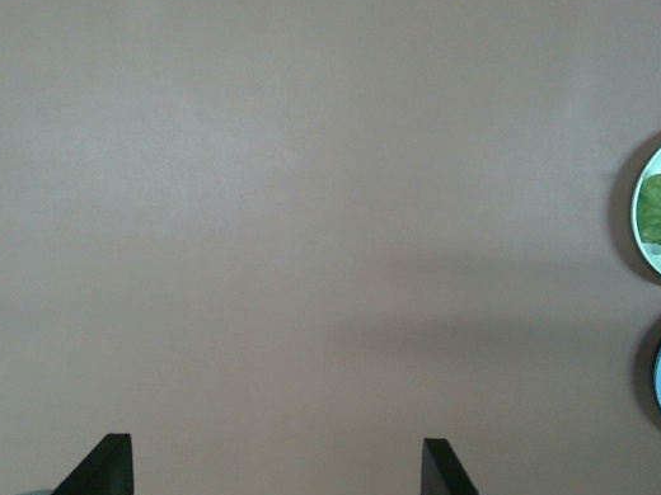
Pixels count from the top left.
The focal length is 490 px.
Euclidean distance the point at (195,204) to the mint plate @ (646,243) (cm) = 54.5
the point at (165,263) depth value (cm) = 60.8
distance camera to the point at (195,204) (cm) = 60.2
